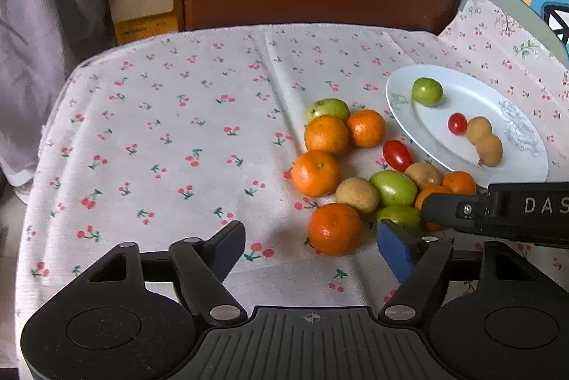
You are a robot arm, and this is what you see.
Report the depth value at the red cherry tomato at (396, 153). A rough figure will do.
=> Roughly 0.23 meters.
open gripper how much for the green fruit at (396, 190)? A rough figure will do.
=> Roughly 0.03 meters.
